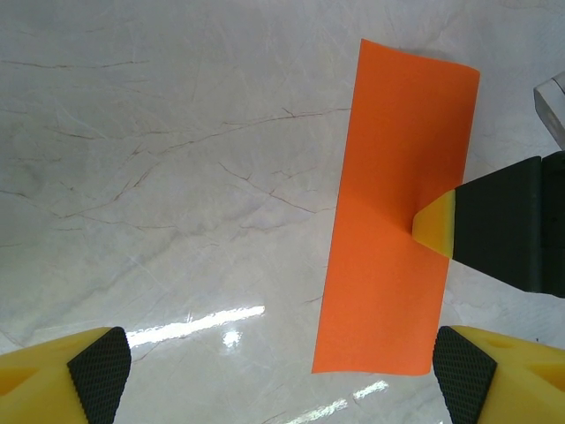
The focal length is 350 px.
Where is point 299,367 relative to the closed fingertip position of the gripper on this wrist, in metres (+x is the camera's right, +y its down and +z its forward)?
(0.012, 0.051, 0.102)

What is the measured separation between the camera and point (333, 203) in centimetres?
19.2

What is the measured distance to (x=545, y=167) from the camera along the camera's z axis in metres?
0.15

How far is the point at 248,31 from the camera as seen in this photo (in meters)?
0.15

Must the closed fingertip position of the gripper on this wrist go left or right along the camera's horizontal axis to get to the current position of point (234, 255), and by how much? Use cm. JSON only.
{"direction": "left", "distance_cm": 2.1}

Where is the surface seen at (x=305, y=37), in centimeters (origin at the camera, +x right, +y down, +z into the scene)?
(1.4, -8.5, 16.7)

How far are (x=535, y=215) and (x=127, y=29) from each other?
0.18 m

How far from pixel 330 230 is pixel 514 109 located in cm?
22.2

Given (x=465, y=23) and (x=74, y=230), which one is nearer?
(x=74, y=230)

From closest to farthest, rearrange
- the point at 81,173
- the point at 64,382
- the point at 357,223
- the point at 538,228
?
the point at 64,382
the point at 81,173
the point at 538,228
the point at 357,223

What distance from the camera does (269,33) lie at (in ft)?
0.51

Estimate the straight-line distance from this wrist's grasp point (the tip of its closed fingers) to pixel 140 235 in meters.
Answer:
0.07

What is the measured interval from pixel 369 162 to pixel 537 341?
36.4cm

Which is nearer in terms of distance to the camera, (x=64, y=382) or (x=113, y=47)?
(x=64, y=382)

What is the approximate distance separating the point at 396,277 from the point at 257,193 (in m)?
0.12

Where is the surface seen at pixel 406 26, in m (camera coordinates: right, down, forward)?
(0.077, -0.112, 0.205)

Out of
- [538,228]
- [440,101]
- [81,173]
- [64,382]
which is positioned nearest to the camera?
[64,382]

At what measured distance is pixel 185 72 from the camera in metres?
0.14

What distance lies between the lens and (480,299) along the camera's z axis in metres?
0.30

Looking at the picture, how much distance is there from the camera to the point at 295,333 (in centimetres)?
18.9

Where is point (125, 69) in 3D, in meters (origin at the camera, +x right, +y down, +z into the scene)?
(-0.056, -0.053, 0.126)

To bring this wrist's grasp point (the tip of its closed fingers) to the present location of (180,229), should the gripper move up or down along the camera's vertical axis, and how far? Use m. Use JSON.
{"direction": "up", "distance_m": 0.028}

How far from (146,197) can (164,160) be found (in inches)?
0.65

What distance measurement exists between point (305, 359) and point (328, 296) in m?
0.04

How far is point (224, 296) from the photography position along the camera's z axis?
16.2cm

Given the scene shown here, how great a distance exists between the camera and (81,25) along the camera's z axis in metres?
0.12
